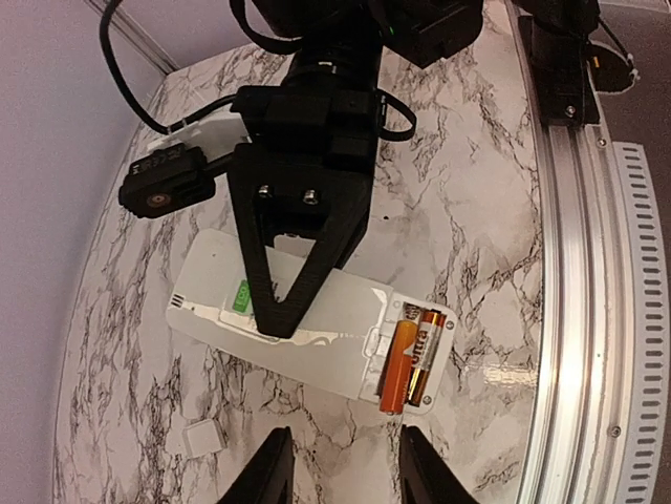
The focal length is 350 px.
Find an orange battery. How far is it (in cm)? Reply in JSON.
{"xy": [396, 380], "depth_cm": 14.5}
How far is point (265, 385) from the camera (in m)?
0.337
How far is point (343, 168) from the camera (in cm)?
15.1
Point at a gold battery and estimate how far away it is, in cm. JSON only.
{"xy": [427, 340], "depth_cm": 15.5}
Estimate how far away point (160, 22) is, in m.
0.575
